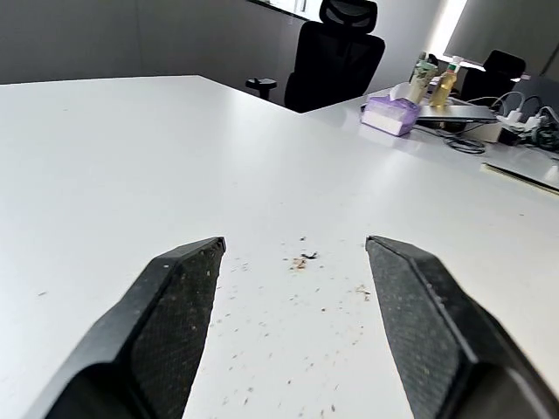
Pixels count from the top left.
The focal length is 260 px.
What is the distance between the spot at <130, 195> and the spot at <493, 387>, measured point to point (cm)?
Somewhere around 24.7 cm.
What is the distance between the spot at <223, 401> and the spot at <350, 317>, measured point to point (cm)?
Somewhere around 9.0 cm.
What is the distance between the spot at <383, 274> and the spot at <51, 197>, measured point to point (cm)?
Somewhere around 23.8 cm.
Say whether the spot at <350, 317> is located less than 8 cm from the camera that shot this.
no
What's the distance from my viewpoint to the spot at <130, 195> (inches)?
That's 8.7 in.
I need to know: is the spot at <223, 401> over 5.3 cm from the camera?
yes
